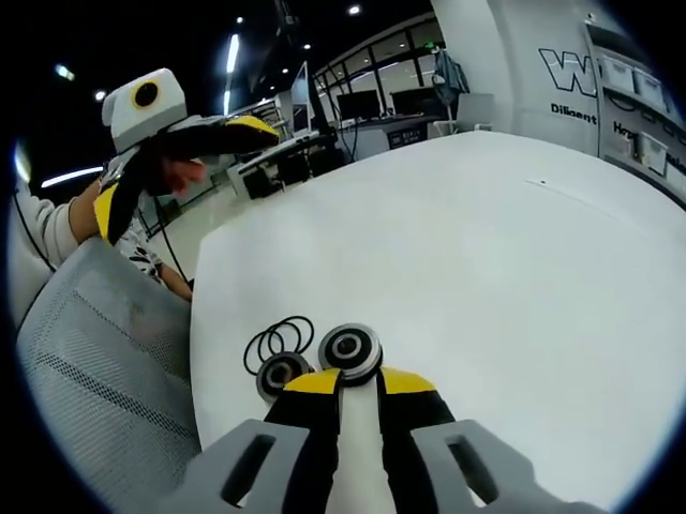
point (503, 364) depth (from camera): 4.5 in
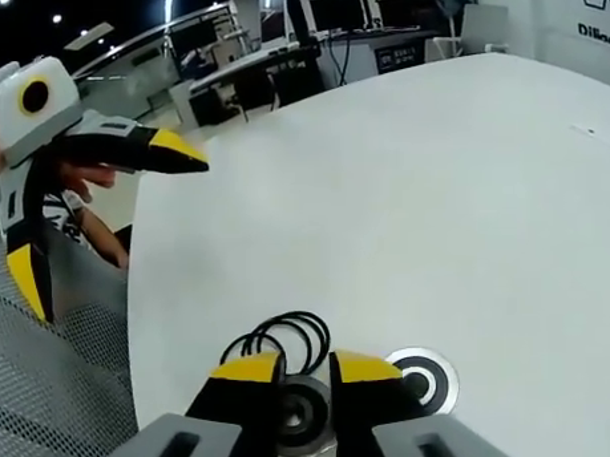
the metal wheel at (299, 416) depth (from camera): 4.1 in
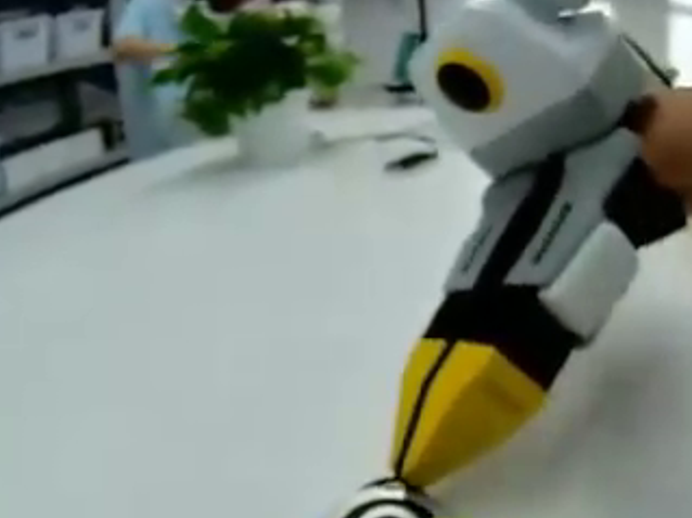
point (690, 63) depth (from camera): 128.5 in
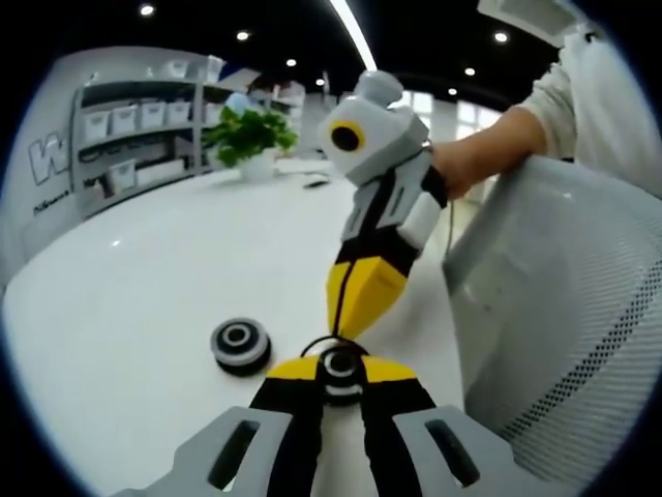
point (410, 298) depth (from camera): 8.2 in
